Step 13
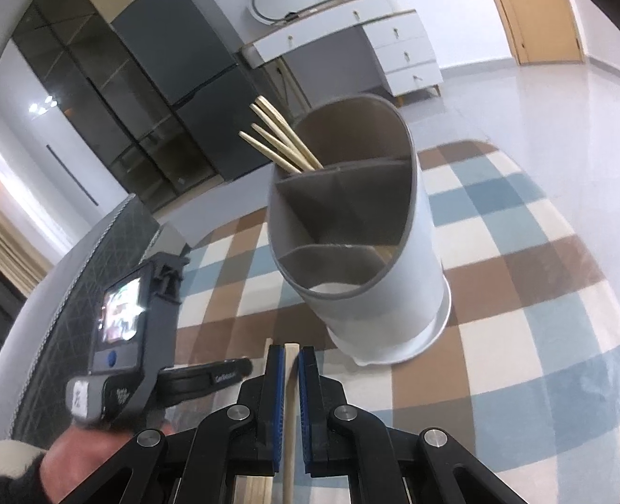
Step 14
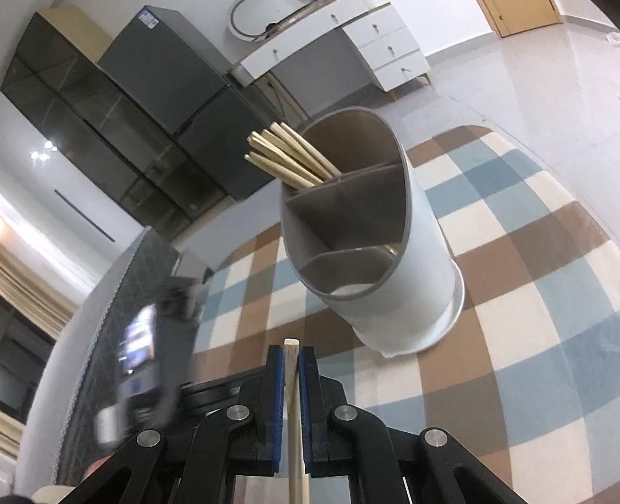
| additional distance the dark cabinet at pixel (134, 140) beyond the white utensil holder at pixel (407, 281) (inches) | 56 |
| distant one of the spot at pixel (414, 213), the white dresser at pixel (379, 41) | white dresser at pixel (379, 41) |
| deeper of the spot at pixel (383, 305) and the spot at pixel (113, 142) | spot at pixel (113, 142) |
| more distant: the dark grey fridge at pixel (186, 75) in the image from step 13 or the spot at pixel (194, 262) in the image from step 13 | dark grey fridge at pixel (186, 75) in the image from step 13 |
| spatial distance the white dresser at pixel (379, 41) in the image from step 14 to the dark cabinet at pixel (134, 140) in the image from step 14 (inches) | 65 |
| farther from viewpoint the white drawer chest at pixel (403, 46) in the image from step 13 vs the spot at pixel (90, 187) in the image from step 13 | spot at pixel (90, 187) in the image from step 13 |
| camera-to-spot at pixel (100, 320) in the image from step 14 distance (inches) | 29 |
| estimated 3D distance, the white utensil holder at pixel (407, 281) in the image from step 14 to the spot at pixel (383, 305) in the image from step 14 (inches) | 1 |
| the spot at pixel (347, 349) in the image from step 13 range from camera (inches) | 9 |
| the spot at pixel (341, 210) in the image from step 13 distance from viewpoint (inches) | 8 |
